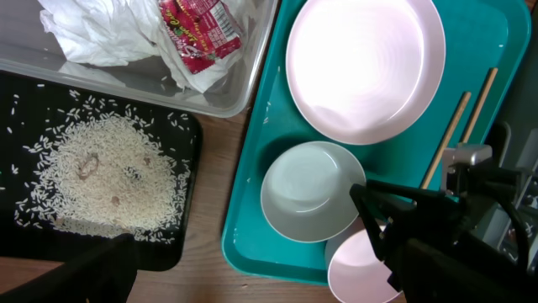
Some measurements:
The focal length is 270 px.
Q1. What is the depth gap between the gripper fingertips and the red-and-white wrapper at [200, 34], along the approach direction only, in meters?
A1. 0.211 m

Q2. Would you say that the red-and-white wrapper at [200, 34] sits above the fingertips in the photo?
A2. yes

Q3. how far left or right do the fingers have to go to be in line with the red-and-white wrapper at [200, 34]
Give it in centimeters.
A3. left 6.6 cm

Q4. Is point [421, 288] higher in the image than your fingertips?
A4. no

